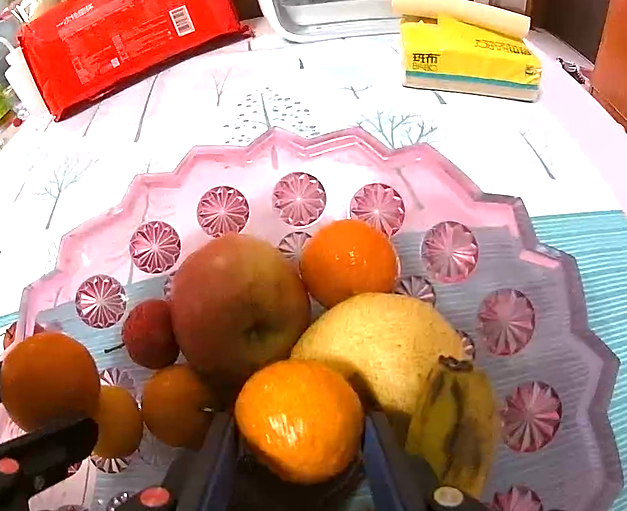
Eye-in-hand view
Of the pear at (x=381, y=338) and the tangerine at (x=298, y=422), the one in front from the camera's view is the tangerine.
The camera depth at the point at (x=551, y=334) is 0.134 metres.
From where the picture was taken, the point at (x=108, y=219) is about 0.194 metres away.
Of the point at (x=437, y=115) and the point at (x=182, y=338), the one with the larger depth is the point at (x=437, y=115).
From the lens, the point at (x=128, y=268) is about 0.199 metres away.
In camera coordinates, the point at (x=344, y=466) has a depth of 0.102 metres.
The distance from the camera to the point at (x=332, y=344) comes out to 0.137 metres.
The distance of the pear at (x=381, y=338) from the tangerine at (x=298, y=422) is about 0.044 metres.
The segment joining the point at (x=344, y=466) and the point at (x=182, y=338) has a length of 0.094 metres.
